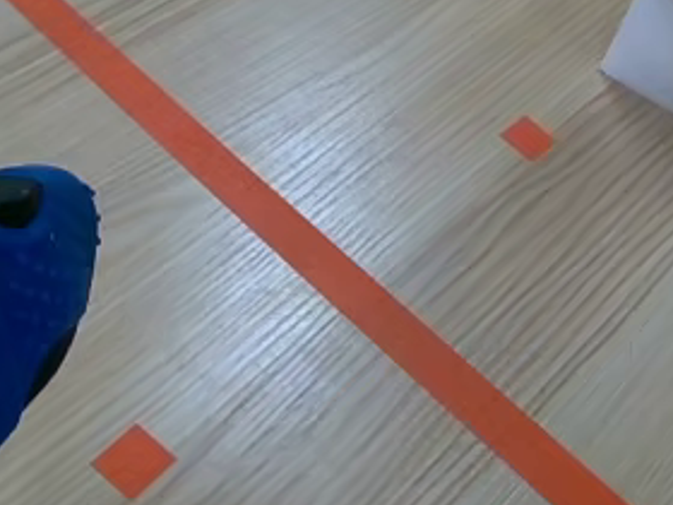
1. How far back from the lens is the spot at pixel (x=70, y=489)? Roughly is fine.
Approx. 32 cm.
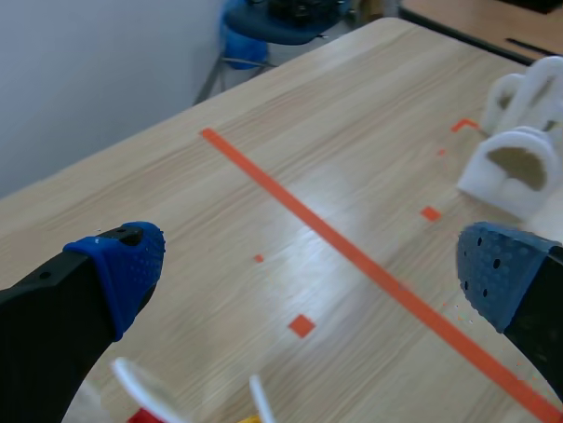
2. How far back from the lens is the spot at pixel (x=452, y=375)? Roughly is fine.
Approx. 32 cm.
